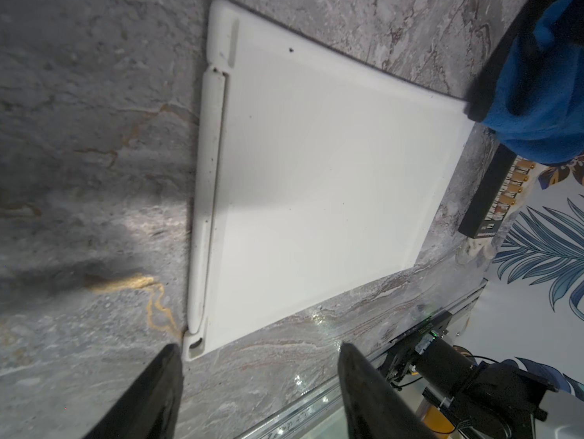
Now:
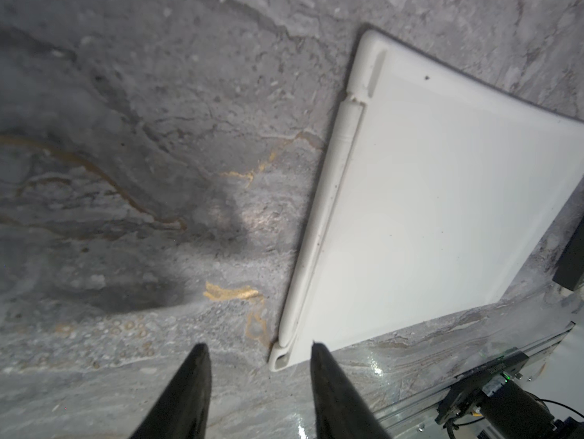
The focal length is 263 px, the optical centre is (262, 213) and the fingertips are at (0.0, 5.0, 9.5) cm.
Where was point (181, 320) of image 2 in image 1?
[60, 319]
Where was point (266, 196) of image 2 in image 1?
[139, 174]
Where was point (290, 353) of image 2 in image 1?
[205, 339]
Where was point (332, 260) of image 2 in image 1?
[231, 239]
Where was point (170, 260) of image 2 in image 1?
[28, 252]
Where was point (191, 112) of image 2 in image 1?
[16, 81]
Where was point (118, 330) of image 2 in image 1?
out of view
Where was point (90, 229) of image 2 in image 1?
out of view
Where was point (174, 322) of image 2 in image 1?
[52, 323]
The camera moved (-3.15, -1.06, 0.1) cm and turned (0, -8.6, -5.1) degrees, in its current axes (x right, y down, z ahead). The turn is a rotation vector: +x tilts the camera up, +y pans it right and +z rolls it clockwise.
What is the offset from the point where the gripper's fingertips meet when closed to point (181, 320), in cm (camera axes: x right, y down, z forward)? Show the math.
Same point in image 1: (60, 319)
Lens distortion: small
Corrected for the turn = (60, 319) rotated by (0, 8.6, 5.1) degrees = (109, 294)
Disparity in x = 109 - 181 = -72 px
Pixels from centre = 109 - 262 = -153 px
Depth = (focal length * move right - pixels from centre * move ahead) / disparity = (263 * (-3.15) - (-153) * 0.1) / (-72) = (-828.45 - (-15.3)) / (-72) = -813.15 / (-72) = 11.3 cm
Right of the camera ≈ -3.5 cm
Down from the camera ≈ 4.3 cm
Offset = (right, down, depth) - fingertips = (-3.5, 4.3, 11.3) - (0.0, 5.0, 9.5) = (-3.5, -0.7, 1.8) cm
Between the fingers? no
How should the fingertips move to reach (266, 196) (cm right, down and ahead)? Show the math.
Same point in image 1: (139, 174)
Lens distortion: small
Corrected for the turn = (139, 174) rotated by (0, 8.6, 5.1) degrees = (188, 168)
Disparity in x = 188 - 266 = -78 px
Pixels from centre = 188 - 262 = -74 px
Depth = (focal length * move right - pixels from centre * move ahead) / disparity = (263 * (-3.15) - (-74) * 0.1) / (-78) = (-828.45 - (-7.4)) / (-78) = -821.05 / (-78) = 10.5 cm
Right of the camera = (x - centre x) * depth / focal length = (266 - 262) * 10.5 / 263 = 0.2 cm
Down from the camera = (y - centre y) * depth / focal length = (196 - 213) * 10.5 / 263 = -0.7 cm
Offset = (right, down, depth) - fingertips = (0.2, -0.7, 10.5) - (0.0, 5.0, 9.5) = (0.2, -5.7, 1.0) cm
Between the fingers? no
